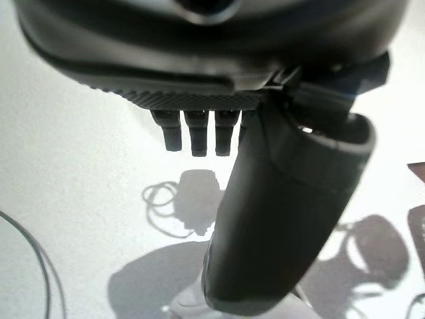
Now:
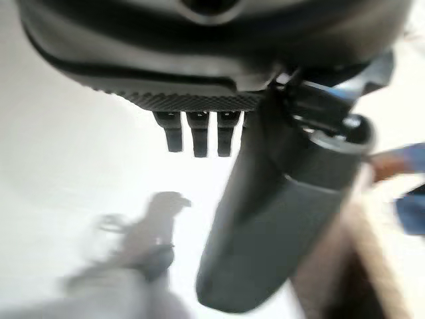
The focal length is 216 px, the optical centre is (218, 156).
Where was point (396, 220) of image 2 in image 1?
out of view
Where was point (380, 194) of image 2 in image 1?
out of view
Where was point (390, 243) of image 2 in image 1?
out of view
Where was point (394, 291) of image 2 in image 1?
out of view
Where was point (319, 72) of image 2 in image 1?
on the gripper
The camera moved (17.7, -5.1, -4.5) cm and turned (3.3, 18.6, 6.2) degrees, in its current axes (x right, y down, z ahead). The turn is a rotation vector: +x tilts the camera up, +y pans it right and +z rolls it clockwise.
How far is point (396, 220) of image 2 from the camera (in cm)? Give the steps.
Same point in image 1: out of view, so can't triangulate
Estimated depth ≈ 36.5 cm
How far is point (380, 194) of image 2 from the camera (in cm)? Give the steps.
Same point in image 1: out of view, so can't triangulate
Estimated depth ≈ 32.6 cm
